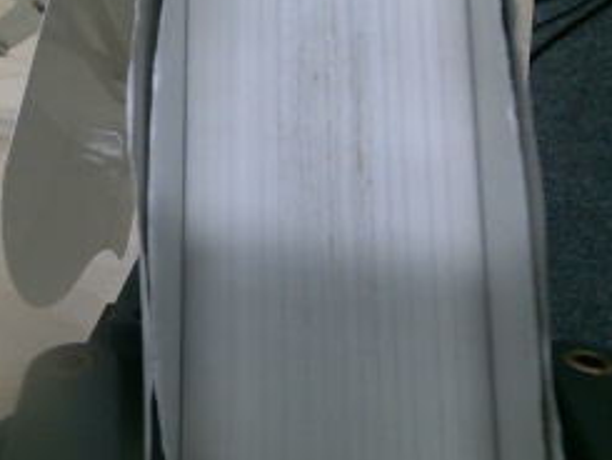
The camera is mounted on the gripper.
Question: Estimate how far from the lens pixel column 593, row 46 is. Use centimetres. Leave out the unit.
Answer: 108.2

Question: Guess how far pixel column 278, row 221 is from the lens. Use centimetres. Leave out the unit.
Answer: 7.1

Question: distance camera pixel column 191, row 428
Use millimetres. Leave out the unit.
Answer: 66

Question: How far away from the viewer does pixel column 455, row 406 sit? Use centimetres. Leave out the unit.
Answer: 6.9

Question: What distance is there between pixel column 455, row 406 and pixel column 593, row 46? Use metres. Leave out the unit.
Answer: 1.193

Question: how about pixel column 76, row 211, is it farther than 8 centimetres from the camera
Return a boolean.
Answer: True

